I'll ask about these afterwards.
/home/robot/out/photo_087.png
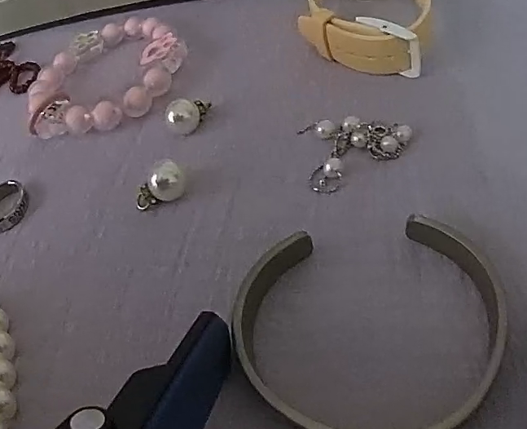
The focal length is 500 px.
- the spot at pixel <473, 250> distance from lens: 11.9 cm
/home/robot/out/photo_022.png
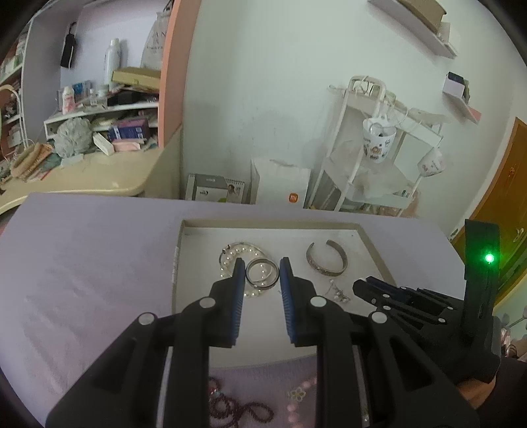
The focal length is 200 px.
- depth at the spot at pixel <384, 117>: 44.1 cm
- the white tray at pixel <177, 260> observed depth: 22.1 cm
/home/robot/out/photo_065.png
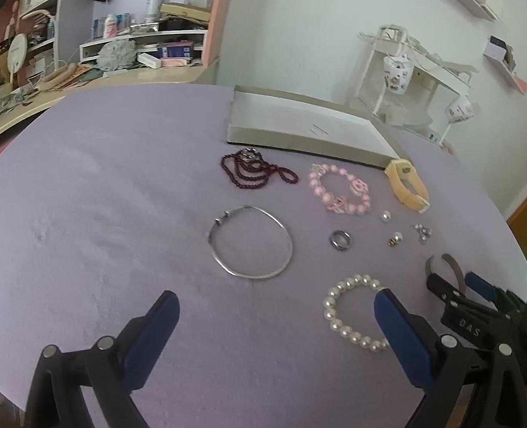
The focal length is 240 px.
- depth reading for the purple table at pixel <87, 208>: 18.1 cm
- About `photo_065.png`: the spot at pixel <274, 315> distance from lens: 15.3 cm
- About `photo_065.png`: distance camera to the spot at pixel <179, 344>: 12.7 cm
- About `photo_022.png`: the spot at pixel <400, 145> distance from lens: 74.8 cm
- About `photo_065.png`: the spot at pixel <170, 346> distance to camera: 12.5 cm
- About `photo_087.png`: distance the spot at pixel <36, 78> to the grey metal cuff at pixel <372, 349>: 21.5 cm
